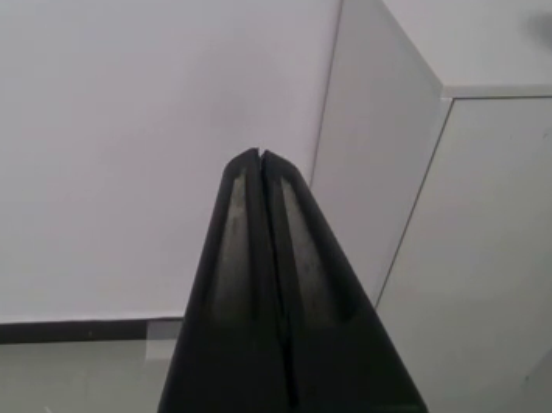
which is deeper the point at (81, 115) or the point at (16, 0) the point at (81, 115)
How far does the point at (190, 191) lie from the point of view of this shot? roughly 75.0 cm
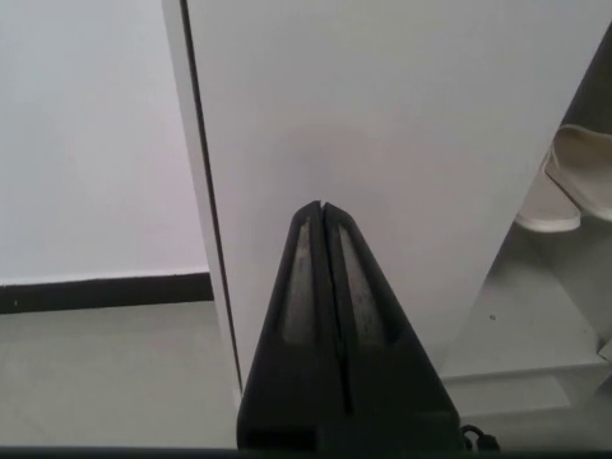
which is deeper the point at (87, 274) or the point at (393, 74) the point at (87, 274)
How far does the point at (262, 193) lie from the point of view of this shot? roughly 27.5 cm
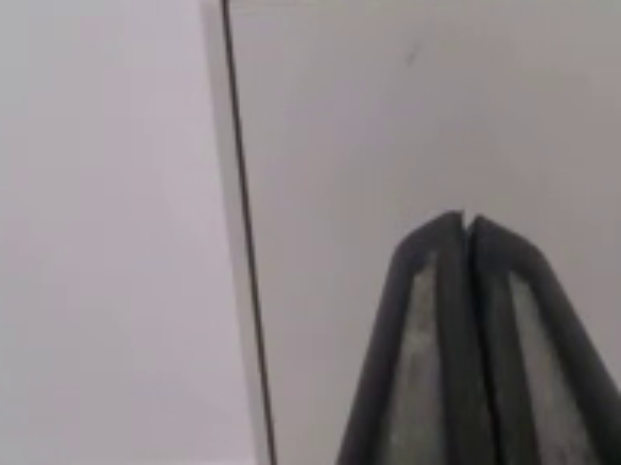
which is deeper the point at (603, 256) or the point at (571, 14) the point at (603, 256)
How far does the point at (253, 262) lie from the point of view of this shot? roughly 53.7 cm
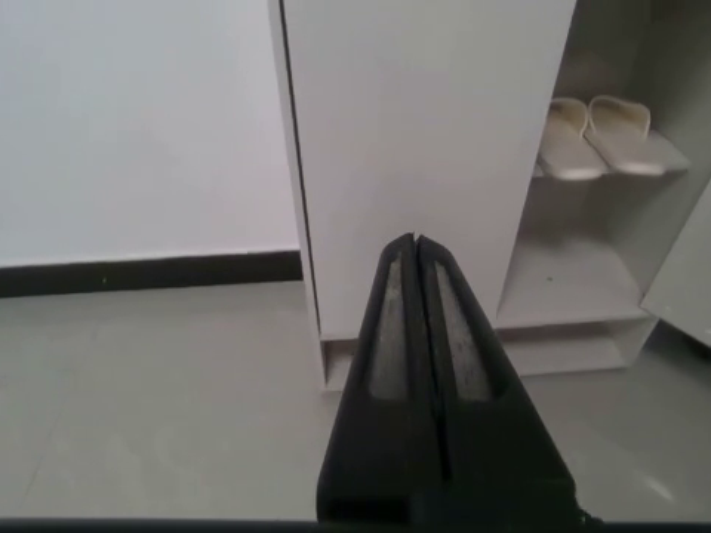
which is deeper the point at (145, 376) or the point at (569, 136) the point at (145, 376)
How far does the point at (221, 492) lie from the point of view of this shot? roughly 66.2 cm
